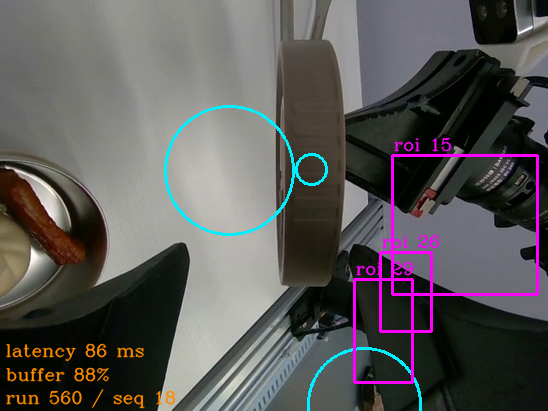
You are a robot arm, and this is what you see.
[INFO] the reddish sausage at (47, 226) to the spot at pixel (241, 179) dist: 0.23 metres
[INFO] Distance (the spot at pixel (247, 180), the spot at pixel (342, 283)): 0.28 metres
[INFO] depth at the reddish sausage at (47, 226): 0.21 metres
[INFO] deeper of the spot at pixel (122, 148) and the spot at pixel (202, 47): the spot at pixel (202, 47)
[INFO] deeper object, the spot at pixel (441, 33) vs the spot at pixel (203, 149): the spot at pixel (441, 33)
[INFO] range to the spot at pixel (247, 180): 0.42 metres
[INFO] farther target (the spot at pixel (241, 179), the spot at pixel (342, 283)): the spot at pixel (342, 283)
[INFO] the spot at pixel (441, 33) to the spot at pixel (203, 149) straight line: 0.52 metres
